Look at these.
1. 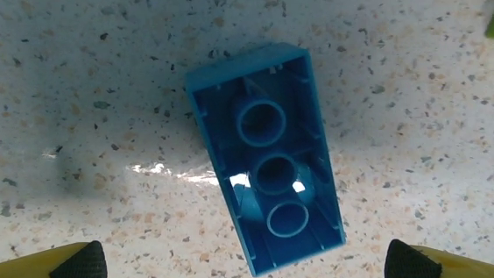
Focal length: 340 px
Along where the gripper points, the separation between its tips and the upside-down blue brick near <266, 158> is 13 mm.
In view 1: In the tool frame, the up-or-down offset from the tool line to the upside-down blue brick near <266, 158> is 25 mm up.
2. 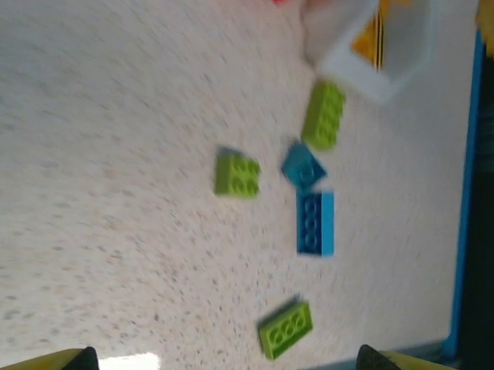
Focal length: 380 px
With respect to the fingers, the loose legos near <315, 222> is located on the right.
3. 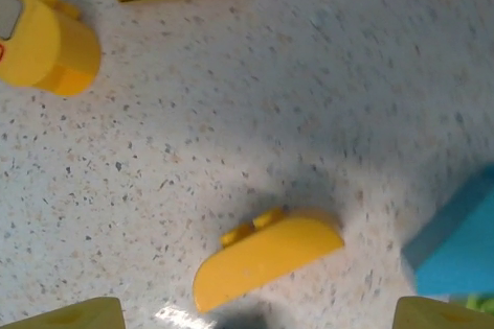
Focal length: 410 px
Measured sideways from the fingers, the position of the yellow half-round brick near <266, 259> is 4 mm right.
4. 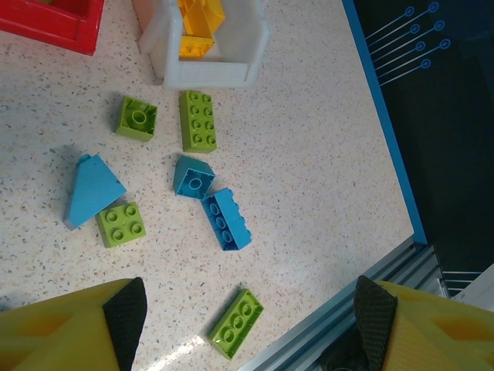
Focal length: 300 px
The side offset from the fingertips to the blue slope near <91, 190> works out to 126 mm left.
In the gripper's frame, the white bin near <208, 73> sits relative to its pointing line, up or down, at 33 mm up.
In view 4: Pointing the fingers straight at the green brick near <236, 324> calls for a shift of 15 mm left and 200 mm down.
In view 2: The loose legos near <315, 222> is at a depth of 363 mm.
